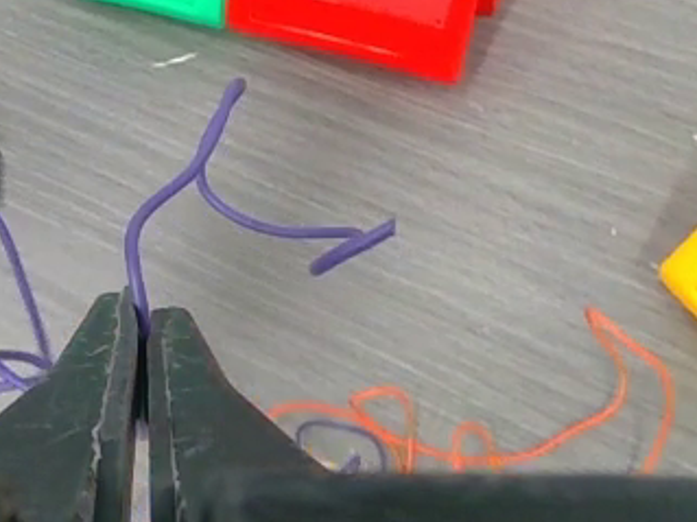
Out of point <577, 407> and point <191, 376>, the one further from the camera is point <577, 407>.
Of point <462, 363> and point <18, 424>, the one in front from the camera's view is point <18, 424>.
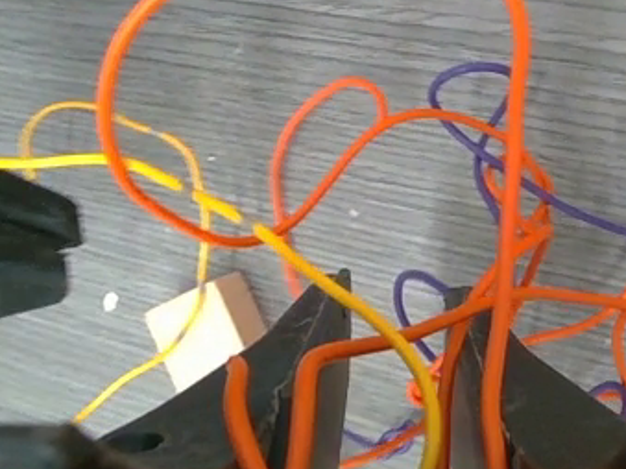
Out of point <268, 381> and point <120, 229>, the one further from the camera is point <120, 229>.
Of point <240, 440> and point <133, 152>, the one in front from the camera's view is point <240, 440>.
